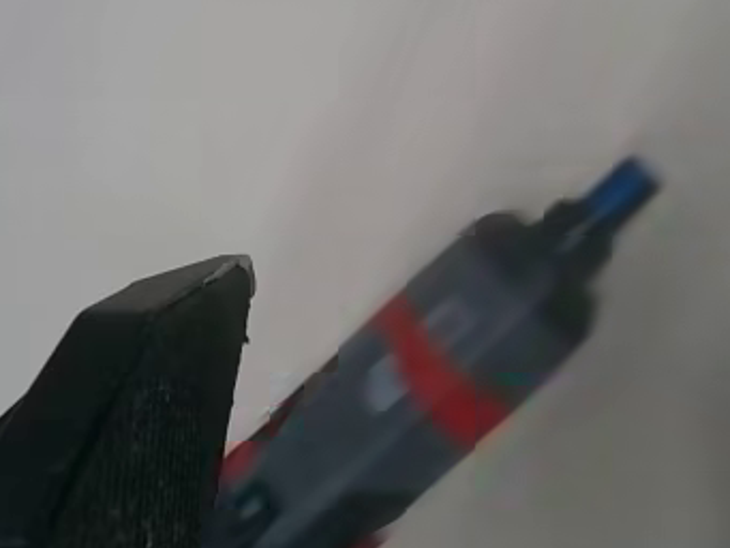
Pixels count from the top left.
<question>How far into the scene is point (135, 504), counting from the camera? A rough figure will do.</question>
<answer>The z-distance from the camera to point (135, 504) is 0.07 m.</answer>
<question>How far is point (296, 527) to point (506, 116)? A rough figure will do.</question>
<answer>Measured in 3D, the distance from point (296, 527) to point (506, 116) is 0.10 m.</answer>
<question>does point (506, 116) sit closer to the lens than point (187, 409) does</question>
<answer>No</answer>
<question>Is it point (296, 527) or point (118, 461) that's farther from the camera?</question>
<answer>Of point (296, 527) and point (118, 461), the more remote from the camera is point (296, 527).</answer>
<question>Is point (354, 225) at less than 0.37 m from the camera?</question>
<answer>Yes</answer>
